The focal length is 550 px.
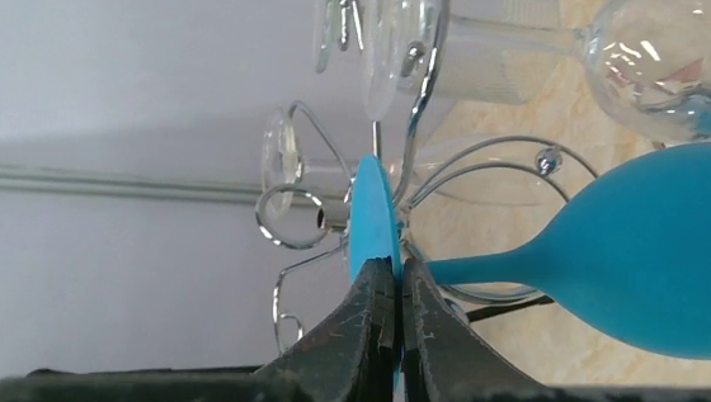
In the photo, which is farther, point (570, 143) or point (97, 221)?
point (97, 221)

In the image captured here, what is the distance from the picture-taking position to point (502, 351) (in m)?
0.695

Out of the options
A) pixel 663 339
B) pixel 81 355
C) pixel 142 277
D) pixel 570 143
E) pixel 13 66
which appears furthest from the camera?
pixel 142 277

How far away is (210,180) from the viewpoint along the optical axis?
1017mm

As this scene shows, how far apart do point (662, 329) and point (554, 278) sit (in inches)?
1.64

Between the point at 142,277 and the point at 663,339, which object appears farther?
the point at 142,277

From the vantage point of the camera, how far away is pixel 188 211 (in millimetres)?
1005

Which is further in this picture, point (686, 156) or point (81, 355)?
point (81, 355)

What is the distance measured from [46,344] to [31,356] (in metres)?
0.024

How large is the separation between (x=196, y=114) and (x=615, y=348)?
65.2cm

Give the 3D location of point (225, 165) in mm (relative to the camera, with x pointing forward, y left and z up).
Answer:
(977, 221, 62)

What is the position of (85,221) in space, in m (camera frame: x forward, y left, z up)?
(0.942, 0.436, -0.033)

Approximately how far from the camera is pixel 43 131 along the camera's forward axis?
2.791ft

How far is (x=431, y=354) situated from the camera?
0.083 meters

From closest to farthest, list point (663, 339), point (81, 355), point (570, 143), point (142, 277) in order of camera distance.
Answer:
point (663, 339), point (570, 143), point (81, 355), point (142, 277)

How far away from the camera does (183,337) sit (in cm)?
90.7

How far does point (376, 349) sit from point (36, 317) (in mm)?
912

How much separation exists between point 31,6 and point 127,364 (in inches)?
20.27

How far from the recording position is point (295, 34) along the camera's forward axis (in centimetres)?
71.5

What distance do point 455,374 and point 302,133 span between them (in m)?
0.264

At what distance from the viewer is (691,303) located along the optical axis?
0.169 meters

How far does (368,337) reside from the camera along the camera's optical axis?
9.2 cm

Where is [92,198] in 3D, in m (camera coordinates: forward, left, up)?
(0.961, 0.435, 0.004)
